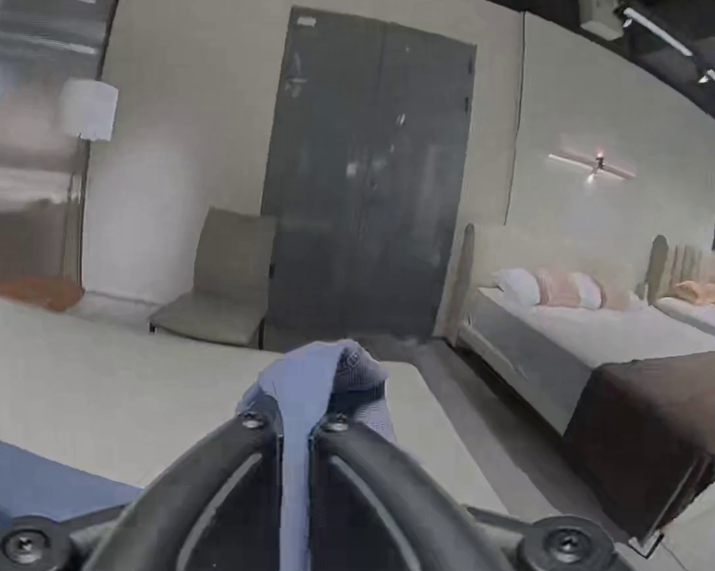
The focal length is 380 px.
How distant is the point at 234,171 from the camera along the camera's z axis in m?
2.380

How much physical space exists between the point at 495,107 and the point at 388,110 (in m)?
0.892

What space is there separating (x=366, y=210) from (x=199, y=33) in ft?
5.863

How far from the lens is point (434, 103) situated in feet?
8.277

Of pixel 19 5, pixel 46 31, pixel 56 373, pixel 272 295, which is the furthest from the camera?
pixel 272 295

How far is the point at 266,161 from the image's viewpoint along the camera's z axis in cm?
241.3

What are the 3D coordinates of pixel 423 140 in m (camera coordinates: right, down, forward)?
(0.503, -1.038, 2.583)

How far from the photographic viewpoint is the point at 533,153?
272.9cm

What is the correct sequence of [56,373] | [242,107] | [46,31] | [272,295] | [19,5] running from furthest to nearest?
[272,295] → [242,107] → [46,31] → [19,5] → [56,373]

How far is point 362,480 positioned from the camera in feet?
0.251

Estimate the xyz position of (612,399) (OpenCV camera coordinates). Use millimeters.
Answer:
(1030, 485, 1273)

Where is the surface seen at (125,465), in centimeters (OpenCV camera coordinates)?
(-39.7, 34.0, 54.3)

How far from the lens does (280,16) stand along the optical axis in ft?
7.046

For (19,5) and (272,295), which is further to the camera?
(272,295)

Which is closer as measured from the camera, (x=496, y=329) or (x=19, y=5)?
(x=19, y=5)

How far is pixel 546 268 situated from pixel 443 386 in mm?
1249

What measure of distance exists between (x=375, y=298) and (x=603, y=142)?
8.282ft

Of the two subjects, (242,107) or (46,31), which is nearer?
(46,31)

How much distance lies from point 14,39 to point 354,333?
2.961 metres

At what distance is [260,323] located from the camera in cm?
162.8

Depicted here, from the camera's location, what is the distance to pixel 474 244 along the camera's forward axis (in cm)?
264.9

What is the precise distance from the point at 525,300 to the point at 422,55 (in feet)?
6.173

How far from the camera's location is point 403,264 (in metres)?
2.803
